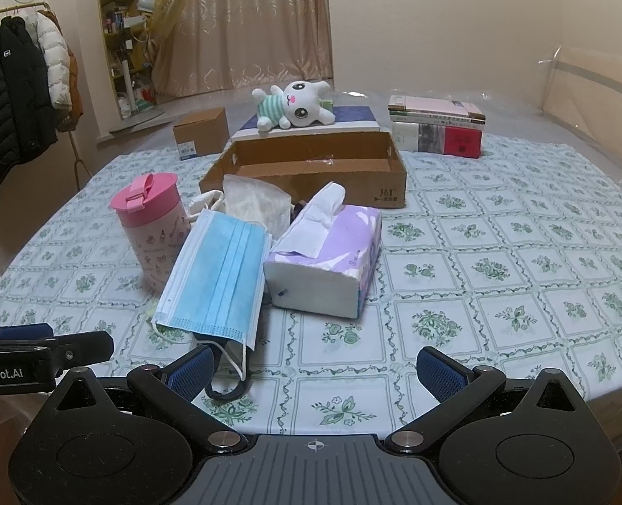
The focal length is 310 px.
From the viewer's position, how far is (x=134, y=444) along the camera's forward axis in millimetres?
46

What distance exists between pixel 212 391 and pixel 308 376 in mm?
91

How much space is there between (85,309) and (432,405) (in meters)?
0.457

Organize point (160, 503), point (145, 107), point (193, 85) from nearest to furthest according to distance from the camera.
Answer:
1. point (160, 503)
2. point (145, 107)
3. point (193, 85)

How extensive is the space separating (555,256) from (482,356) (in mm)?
244

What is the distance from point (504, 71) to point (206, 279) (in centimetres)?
179.8

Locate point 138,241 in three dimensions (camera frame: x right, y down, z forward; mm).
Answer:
(-208, -16, 336)

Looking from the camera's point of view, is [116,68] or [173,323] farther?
[116,68]

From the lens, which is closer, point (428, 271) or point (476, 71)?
point (428, 271)

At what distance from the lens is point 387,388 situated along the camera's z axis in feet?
0.832

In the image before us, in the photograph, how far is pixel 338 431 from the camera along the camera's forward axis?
0.740ft

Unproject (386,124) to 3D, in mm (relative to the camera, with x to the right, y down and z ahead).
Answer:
(229, -396, 882)

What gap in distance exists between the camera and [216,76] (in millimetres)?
2021

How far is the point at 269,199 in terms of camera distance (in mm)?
422

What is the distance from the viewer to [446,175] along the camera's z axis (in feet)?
1.886

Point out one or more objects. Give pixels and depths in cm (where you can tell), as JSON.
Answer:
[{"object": "white plush toy", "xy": [293, 104], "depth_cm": 67.4}, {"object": "floral tablecloth", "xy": [504, 277], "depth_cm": 34.4}, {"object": "pink-lidded cup", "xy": [155, 227], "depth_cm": 33.2}, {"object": "blue face mask", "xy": [220, 277], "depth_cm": 29.5}, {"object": "purple tissue pack", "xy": [329, 257], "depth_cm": 29.5}, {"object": "open cardboard box", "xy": [316, 170]}]

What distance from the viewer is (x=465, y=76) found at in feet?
4.259

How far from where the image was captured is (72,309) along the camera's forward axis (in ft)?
1.190
